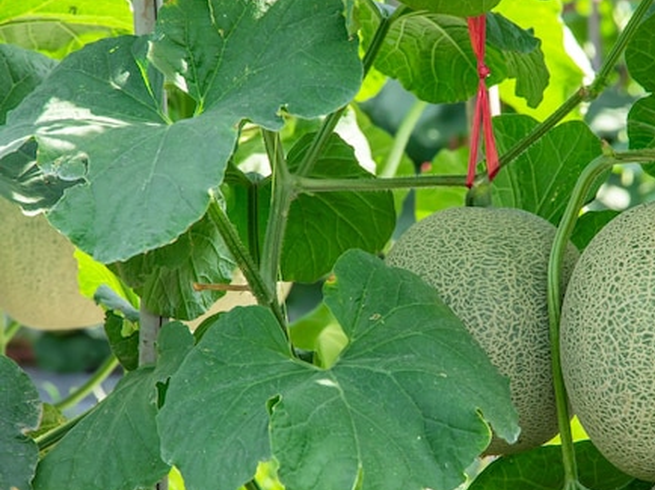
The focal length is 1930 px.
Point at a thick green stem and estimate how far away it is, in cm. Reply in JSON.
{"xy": [554, 306], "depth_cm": 103.7}
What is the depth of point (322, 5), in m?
1.007
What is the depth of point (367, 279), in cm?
102.9
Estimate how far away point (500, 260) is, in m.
1.065
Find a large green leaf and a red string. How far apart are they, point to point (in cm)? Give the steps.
Large green leaf: at (340, 410), depth ~ 94.9 cm
Red string: at (482, 106), depth ~ 116.6 cm
Gap in the image plane ~ 18.2 cm
Depth gap = 116.6 - 94.9 = 21.7 cm
Distance = sqrt(gap in the image plane**2 + depth gap**2) = sqrt(18.2**2 + 21.7**2) = 28.3 cm
